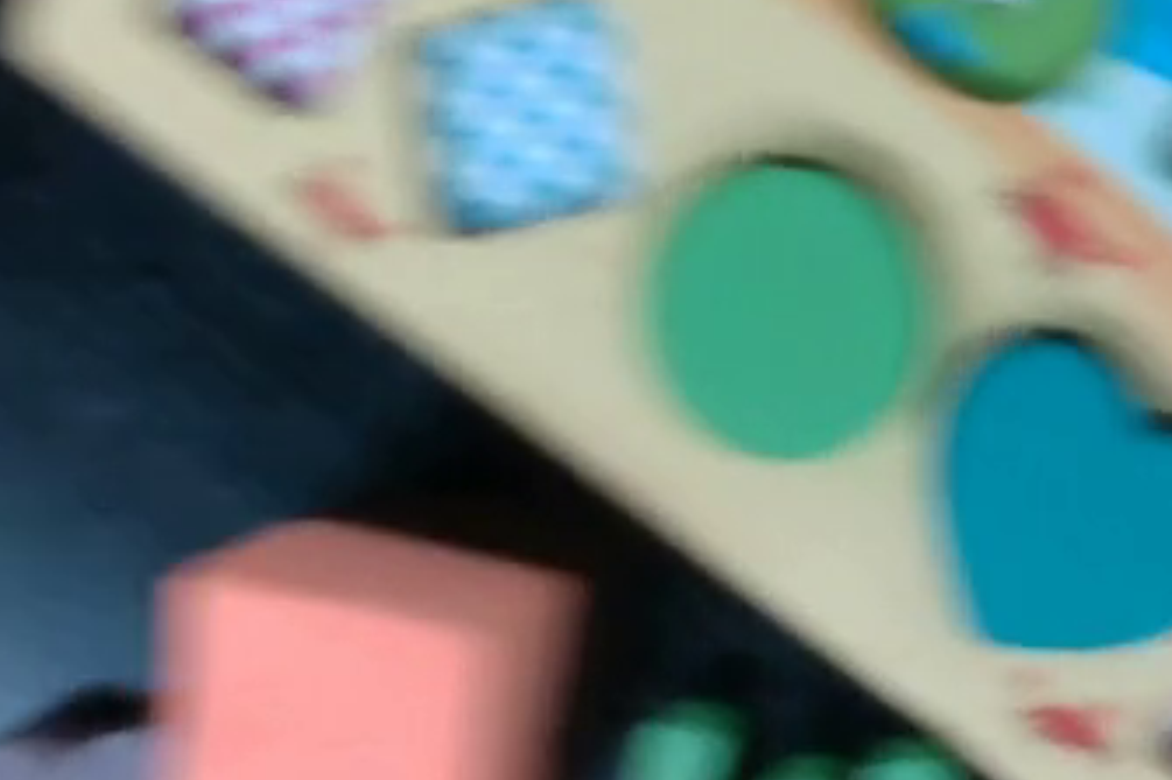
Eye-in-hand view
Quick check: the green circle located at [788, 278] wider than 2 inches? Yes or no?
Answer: no
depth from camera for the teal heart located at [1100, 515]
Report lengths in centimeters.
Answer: 24.2 centimeters
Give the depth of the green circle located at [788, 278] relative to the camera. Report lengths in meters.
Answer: 0.248 meters
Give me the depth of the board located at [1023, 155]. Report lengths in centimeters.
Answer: 24.5 centimeters
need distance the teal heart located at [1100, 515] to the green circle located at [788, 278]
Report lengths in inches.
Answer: 1.8 inches
